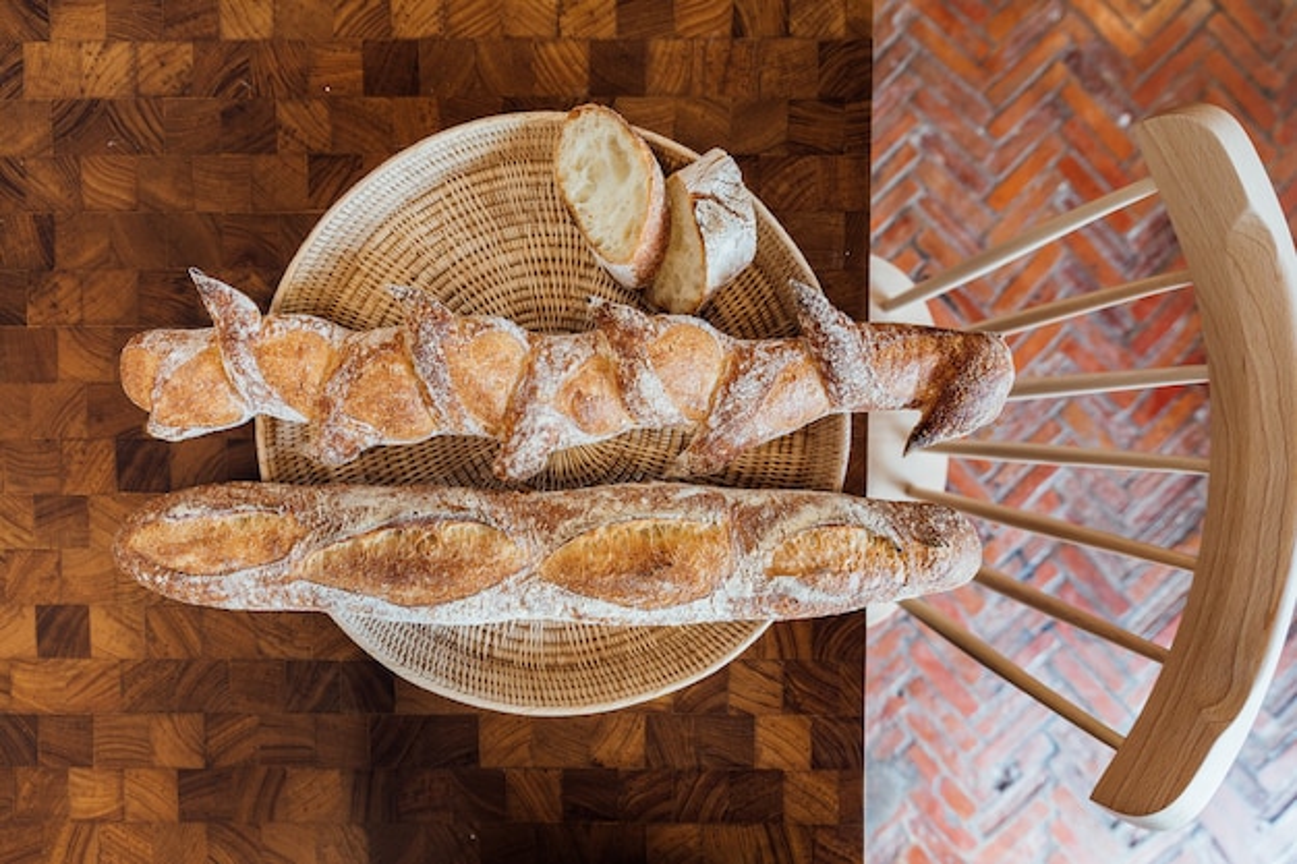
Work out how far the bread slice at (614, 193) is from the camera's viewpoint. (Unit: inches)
28.5

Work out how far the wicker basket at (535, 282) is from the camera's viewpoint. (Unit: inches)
30.1

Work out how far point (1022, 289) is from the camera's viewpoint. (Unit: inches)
39.5

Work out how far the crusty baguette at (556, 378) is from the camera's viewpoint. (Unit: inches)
27.6

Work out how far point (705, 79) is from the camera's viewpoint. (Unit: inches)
31.8

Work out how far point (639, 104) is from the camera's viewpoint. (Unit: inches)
31.9

